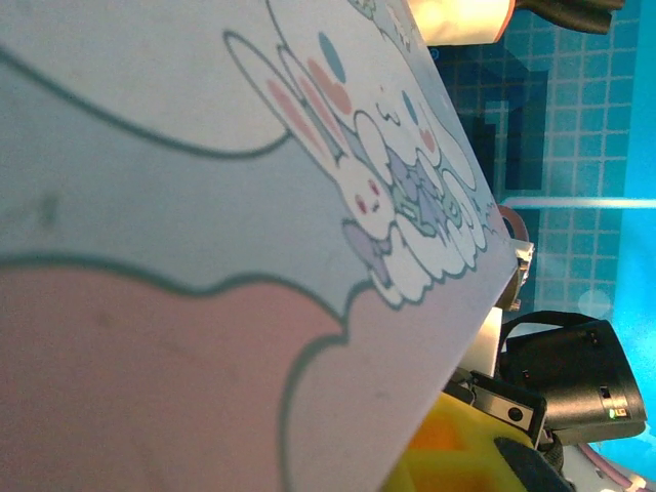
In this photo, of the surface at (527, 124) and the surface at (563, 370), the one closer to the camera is the surface at (563, 370).
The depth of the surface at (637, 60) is 555 mm.
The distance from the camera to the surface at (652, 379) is 589 mm.
